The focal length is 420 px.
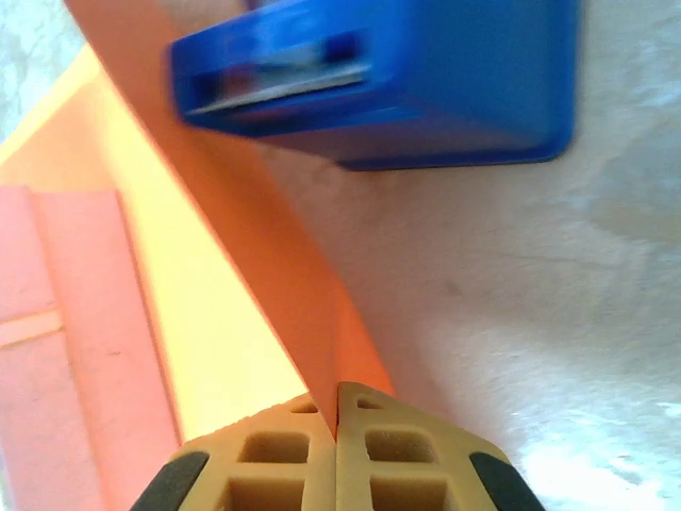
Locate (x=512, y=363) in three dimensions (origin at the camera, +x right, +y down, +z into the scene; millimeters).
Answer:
(46, 29, 109)

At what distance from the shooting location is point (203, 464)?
0.200 feet

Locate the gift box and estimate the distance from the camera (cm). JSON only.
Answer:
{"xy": [53, 352], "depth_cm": 16.9}

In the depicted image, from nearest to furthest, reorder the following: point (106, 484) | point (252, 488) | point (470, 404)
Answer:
point (252, 488) → point (470, 404) → point (106, 484)

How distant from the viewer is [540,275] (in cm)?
10.3

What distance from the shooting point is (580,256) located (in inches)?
3.82

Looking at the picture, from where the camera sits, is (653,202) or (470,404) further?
(470,404)

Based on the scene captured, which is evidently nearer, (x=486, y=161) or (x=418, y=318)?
(x=486, y=161)

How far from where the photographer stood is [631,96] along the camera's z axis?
87 mm

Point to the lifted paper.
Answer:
(278, 245)

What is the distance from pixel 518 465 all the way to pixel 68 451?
0.553ft

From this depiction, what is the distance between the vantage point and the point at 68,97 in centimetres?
22.2

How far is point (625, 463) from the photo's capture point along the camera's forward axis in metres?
0.098

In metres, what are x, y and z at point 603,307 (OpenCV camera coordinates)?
(0.061, 0.012, 0.096)

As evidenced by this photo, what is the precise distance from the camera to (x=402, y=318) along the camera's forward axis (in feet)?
0.414

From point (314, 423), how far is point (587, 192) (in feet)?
0.255

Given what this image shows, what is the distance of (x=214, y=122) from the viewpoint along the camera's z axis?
0.068m

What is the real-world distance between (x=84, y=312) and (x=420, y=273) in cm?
14.9

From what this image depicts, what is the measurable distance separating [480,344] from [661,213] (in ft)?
0.169
